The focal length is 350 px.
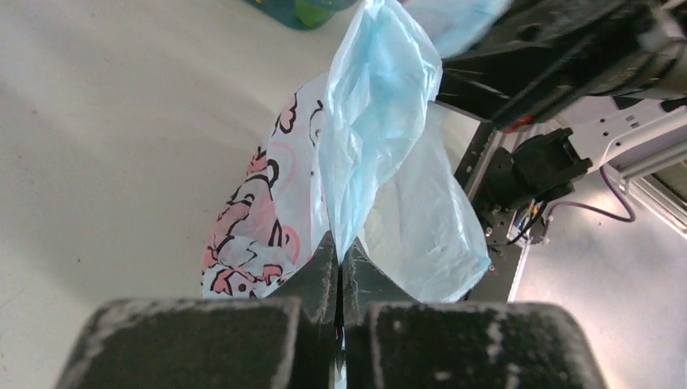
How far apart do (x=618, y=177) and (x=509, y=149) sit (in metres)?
0.308

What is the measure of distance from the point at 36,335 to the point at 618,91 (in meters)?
0.489

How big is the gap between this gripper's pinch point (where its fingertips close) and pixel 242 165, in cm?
32.4

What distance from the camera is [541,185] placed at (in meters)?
0.458

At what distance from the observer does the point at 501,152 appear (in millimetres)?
598

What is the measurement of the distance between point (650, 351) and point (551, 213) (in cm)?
26.0

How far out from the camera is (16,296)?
31.2cm

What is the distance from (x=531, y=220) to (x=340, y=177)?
54.3 cm

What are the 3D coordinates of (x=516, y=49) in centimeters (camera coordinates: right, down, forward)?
(8.6, -7.4, 17.4)

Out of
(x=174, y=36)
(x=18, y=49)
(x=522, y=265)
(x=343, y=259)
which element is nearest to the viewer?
(x=343, y=259)

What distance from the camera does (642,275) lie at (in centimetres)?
62.9

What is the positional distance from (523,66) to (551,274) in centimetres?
46.9

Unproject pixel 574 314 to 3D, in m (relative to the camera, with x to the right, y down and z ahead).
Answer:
(0.352, 0.185, 0.532)

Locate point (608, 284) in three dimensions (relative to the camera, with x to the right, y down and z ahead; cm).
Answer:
(44.8, 15.3, 58.8)

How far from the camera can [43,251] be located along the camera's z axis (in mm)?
332

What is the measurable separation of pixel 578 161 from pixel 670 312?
0.418m

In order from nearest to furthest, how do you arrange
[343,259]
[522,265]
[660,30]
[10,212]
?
[343,259] < [660,30] < [10,212] < [522,265]

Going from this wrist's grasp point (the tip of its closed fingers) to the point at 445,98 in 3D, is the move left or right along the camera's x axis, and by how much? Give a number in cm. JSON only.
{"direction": "right", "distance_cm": 6.4}

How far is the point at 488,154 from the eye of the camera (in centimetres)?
60.3

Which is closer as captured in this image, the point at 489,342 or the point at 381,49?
the point at 489,342

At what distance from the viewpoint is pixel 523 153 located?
47.4cm

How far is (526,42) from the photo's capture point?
170 millimetres

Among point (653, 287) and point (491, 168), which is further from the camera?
point (653, 287)

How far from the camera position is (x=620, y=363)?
0.527 meters

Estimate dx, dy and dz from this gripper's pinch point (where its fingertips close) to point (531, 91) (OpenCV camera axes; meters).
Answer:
(0.107, -0.078, 0.048)

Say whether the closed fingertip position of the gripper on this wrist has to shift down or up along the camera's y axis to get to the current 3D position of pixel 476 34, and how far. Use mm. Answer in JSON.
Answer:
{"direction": "up", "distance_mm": 103}

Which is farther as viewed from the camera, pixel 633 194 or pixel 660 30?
pixel 633 194
